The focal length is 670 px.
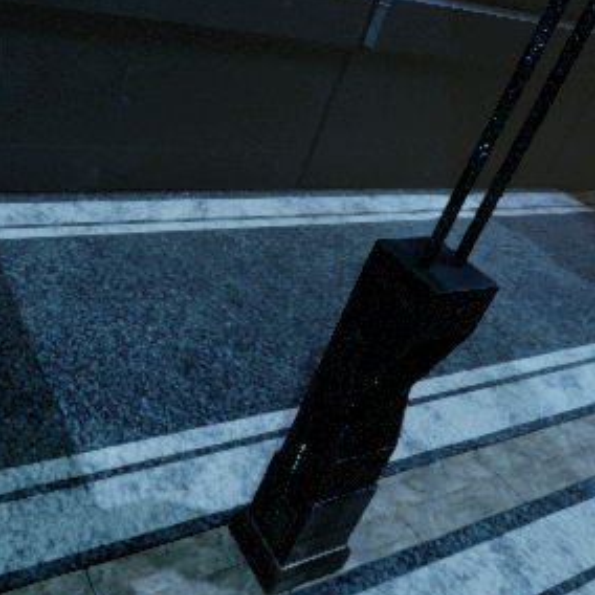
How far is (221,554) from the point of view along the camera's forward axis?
4847mm

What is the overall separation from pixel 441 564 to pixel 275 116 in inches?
220

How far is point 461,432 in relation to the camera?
275 inches

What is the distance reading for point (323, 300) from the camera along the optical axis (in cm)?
792

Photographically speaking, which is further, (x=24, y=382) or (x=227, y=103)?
(x=227, y=103)

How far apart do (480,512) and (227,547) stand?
2.28 meters

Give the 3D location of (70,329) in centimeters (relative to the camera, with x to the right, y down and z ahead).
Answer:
(-208, 29, 597)

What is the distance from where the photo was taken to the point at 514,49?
10.5m

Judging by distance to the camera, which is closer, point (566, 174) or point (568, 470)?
point (568, 470)

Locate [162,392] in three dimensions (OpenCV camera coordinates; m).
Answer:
(-1.18, 0.79, 5.82)

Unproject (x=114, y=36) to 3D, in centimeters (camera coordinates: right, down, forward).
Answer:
(-199, -286, 680)

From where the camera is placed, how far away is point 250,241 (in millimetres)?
8413

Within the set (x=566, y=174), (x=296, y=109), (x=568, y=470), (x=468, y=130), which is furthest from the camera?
(x=566, y=174)

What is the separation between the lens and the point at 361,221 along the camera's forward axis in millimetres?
10017

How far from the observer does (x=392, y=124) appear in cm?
1037

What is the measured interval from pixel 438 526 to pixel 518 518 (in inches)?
34.1

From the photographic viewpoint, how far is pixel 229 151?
884cm

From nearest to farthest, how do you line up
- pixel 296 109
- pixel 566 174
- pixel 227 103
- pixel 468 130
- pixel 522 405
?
pixel 522 405 < pixel 227 103 < pixel 296 109 < pixel 468 130 < pixel 566 174

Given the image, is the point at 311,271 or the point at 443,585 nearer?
the point at 443,585

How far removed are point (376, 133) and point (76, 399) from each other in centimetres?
661

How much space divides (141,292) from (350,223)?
3961mm

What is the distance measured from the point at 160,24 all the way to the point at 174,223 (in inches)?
95.7

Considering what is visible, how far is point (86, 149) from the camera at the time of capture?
752cm
